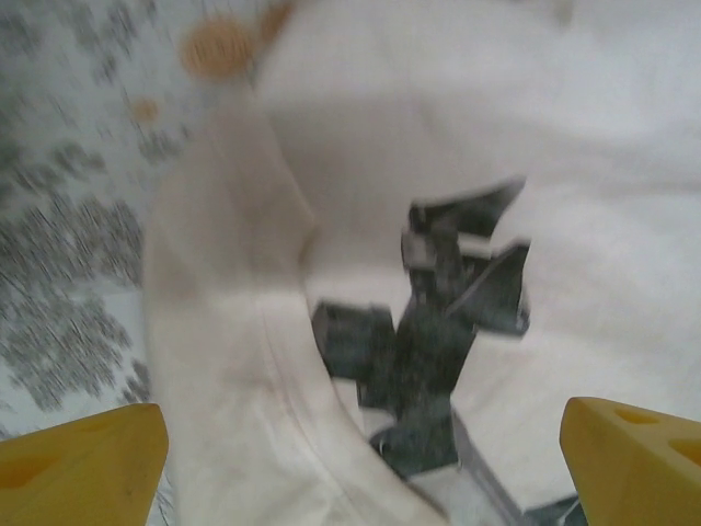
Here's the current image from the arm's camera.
(1) Left or right of the gripper: the white cloth at (x=398, y=103)?
Solution: right
(2) How far forward, along the gripper's axis, is the white cloth at (x=398, y=103) from the tips of the jaws? [cm] Round it.
Solution: 17
(3) How much up-down offset separates the white cloth at (x=398, y=103) from the TCP's approach line in the tool frame? [cm] Round it. Use signs: + is up.
Solution: 5
